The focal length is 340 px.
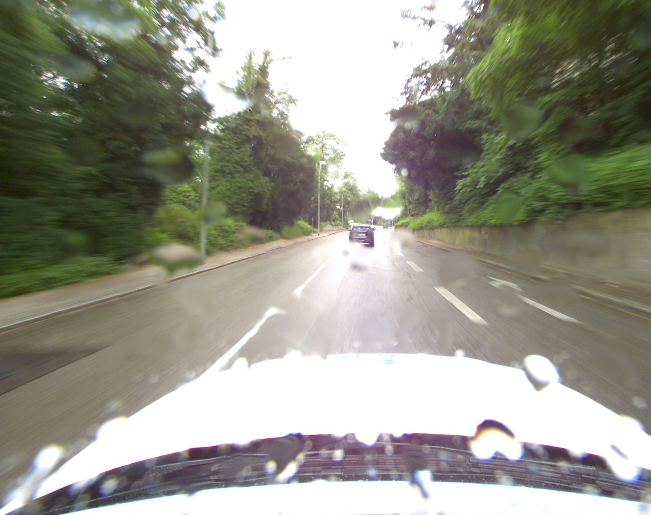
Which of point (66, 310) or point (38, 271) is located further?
point (38, 271)

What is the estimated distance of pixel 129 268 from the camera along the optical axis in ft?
41.1

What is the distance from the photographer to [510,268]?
11029mm

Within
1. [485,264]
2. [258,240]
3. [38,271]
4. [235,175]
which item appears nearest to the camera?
[38,271]

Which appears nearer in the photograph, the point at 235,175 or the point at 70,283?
the point at 70,283

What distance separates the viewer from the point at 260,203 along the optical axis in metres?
27.6

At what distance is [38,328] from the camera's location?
6.58 metres

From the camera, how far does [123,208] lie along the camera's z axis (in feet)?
40.3

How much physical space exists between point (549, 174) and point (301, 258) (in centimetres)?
1077

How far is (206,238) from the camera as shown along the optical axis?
729 inches

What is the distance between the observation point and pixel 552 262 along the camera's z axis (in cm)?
1067

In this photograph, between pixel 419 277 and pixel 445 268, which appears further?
pixel 445 268

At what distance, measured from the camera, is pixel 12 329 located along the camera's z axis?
260 inches

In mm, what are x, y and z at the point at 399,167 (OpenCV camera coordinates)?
(5335, -6342, 23502)

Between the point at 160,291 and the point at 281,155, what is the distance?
2183 centimetres

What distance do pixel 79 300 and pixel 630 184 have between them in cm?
1262

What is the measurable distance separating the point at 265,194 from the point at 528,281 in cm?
2045

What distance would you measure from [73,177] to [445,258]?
44.2ft

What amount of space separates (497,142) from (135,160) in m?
15.2

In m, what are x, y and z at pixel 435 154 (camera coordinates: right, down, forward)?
(6.82, -6.24, 20.01)

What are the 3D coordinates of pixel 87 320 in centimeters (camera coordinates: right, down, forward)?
(-420, 107, 685)

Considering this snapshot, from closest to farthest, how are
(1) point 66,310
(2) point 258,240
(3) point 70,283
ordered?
(1) point 66,310
(3) point 70,283
(2) point 258,240

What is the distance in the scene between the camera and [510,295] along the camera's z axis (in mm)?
6992
